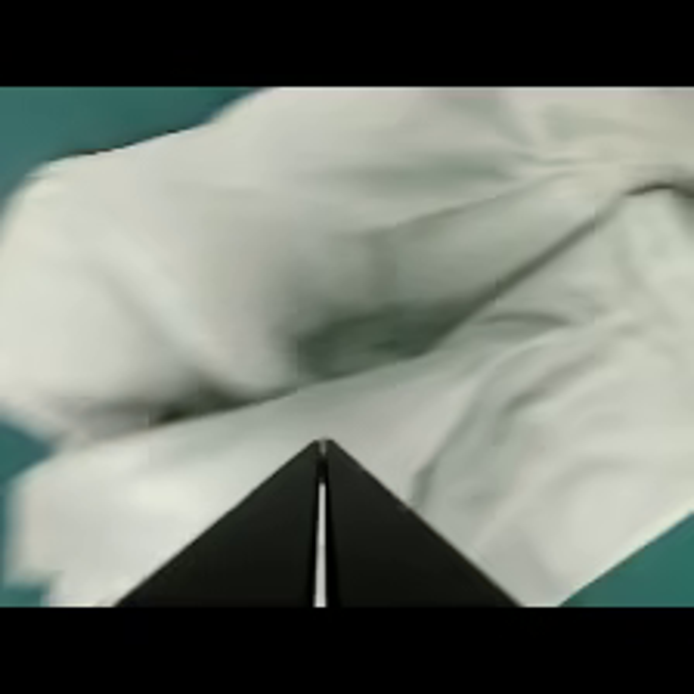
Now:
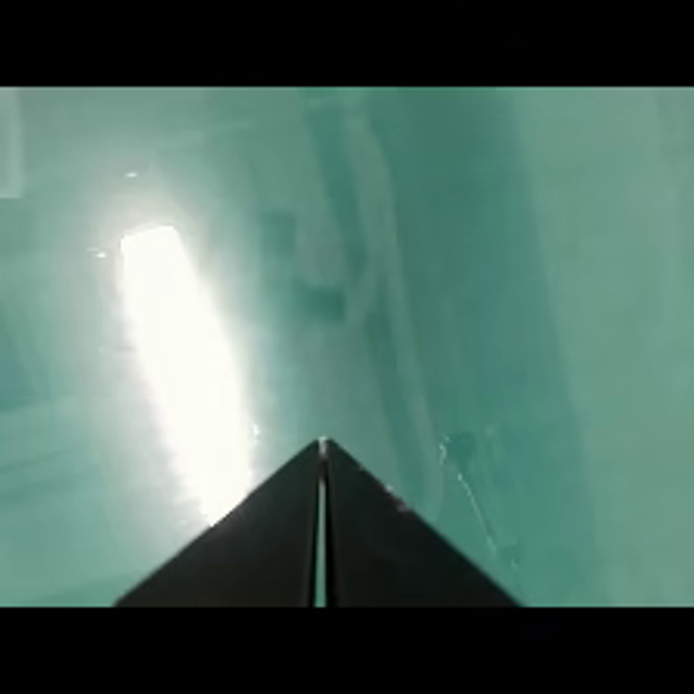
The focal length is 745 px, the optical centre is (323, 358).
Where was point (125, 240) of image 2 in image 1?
out of view
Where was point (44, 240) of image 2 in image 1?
out of view
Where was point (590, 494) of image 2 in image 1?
out of view
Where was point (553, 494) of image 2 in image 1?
out of view
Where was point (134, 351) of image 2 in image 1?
out of view
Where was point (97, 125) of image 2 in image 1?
out of view
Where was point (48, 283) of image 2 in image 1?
out of view
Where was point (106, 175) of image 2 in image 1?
out of view
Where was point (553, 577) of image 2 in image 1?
out of view
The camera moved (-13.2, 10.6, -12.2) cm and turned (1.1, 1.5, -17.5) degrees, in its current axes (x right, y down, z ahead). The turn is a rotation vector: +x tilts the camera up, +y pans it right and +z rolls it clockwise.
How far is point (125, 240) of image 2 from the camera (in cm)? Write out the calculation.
In image 1: out of view, so can't triangulate
Estimated depth ~ 44.5 cm
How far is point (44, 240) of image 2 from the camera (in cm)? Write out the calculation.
In image 1: out of view, so can't triangulate
Estimated depth ~ 44.3 cm
